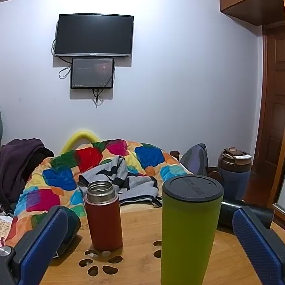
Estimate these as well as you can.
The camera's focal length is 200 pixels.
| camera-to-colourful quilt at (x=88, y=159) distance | 0.97 m |
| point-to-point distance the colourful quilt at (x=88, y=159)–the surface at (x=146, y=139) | 1.22 m |
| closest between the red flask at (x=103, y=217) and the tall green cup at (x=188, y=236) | the tall green cup |
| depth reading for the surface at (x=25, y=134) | 1.79 m |
